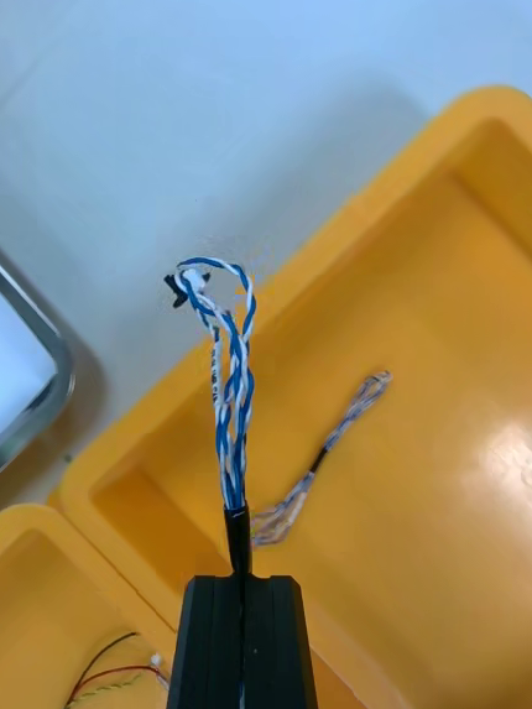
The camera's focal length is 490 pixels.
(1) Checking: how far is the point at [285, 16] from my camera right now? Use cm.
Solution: 29 centimeters.
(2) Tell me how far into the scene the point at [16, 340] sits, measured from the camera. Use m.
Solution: 0.31 meters.
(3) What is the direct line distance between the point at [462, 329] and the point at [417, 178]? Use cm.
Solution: 11 centimeters.
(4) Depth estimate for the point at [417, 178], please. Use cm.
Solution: 23 centimeters.
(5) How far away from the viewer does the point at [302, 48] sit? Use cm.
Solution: 29 centimeters.
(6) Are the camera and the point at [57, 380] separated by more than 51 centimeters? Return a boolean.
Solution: False
